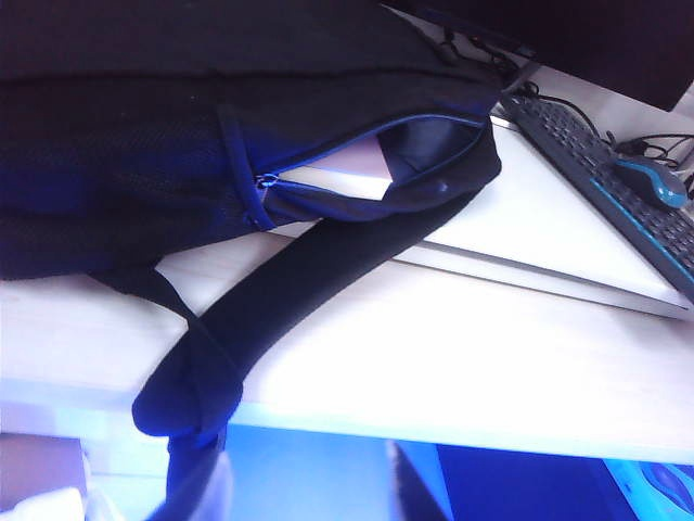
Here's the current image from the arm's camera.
<question>The strap at x=283, y=294: left or right of the hand?</question>
<answer>Measured against the claw, the strap at x=283, y=294 lies left.</answer>
<question>How far off are the gripper fingertips from the pale pinkish book at x=352, y=167? No need to be exact.</question>
<answer>The distance separating the pale pinkish book at x=352, y=167 from the fingertips is 11 inches.</answer>
<question>Ignoring left-right and up-down, how far ahead of the fingers along the approach axis is the strap at x=283, y=294? No need to be exact.</question>
<answer>Along where the gripper points, the separation between its tips and the strap at x=283, y=294 is 9 inches.</answer>
